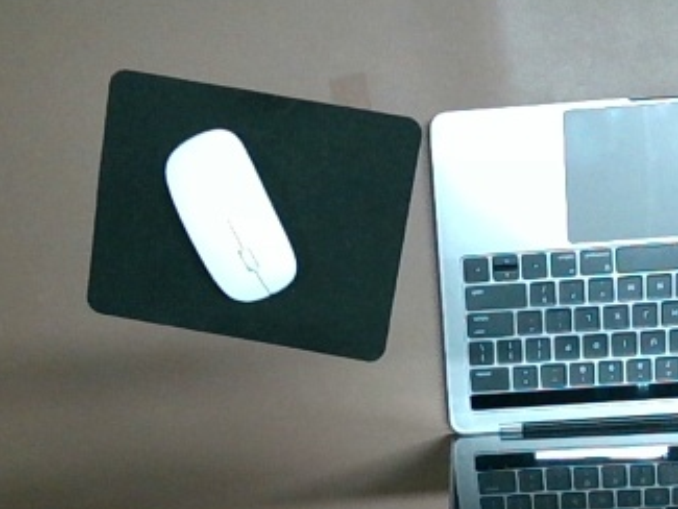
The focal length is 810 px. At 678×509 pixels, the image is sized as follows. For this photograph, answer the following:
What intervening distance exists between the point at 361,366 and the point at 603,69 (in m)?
0.247

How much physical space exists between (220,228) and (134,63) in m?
0.123

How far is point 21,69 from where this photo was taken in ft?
1.844

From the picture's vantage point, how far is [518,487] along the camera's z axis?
42.1 centimetres

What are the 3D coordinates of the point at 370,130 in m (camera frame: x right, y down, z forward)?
(0.021, -0.079, 0.535)

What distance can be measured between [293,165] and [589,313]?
0.217m

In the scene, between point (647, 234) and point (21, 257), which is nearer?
point (647, 234)

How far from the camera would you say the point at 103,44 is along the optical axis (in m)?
0.554

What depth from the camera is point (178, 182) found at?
531 mm

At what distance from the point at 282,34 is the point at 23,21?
170 mm

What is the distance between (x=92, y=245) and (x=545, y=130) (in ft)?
1.013

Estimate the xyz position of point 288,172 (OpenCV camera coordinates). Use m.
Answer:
(-0.032, -0.053, 0.544)

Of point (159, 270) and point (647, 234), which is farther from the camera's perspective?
point (159, 270)

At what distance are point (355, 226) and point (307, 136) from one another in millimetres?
65

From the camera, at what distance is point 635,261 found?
512 mm

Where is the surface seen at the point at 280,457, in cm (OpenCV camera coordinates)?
(-4.1, 14.2, 55.6)

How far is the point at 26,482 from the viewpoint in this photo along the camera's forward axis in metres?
0.580

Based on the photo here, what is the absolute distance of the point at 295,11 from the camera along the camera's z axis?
53.7 cm

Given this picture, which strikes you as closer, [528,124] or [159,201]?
[528,124]

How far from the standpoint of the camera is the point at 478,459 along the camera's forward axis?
1.566 feet

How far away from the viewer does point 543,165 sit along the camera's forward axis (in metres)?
0.517
